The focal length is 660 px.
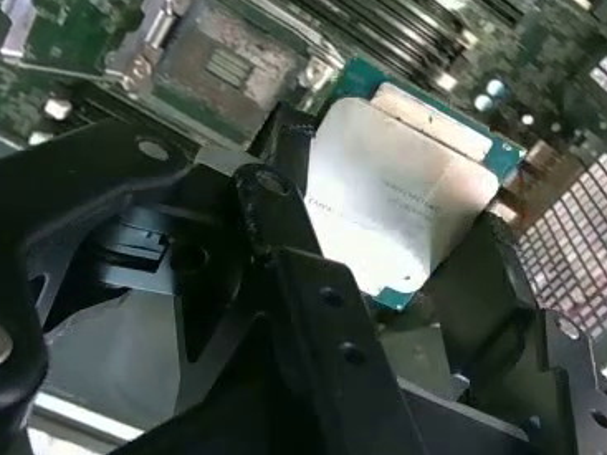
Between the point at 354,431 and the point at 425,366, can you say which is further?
the point at 425,366

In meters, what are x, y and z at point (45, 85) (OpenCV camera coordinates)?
(-0.127, -0.070, 0.330)

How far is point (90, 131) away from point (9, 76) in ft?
0.839

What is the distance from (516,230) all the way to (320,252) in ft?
0.841

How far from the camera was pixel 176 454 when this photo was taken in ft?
0.227

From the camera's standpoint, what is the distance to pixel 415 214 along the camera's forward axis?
15.1 cm

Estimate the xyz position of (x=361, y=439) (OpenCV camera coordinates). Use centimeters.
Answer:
(0.6, 2.2, 6.9)

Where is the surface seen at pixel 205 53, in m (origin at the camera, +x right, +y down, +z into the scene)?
(-0.046, -0.083, 0.316)

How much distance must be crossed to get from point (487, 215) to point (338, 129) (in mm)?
41

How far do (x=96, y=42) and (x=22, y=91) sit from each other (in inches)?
1.90

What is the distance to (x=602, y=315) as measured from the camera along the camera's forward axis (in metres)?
0.247

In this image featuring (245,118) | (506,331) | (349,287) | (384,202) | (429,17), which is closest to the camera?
(349,287)

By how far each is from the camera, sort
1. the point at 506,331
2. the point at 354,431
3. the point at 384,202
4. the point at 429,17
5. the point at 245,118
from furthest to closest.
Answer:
the point at 245,118, the point at 429,17, the point at 384,202, the point at 506,331, the point at 354,431

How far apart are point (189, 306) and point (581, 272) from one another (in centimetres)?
21.4

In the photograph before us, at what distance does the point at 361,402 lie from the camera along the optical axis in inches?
2.90

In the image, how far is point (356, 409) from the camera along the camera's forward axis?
7.2cm

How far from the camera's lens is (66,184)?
92mm

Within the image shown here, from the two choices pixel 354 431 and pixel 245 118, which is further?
pixel 245 118

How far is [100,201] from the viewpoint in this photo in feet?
0.306

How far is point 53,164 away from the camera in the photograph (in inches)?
3.72

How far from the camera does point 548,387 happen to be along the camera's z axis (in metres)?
0.101

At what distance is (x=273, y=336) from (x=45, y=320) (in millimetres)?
34

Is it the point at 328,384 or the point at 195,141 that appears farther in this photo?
the point at 195,141
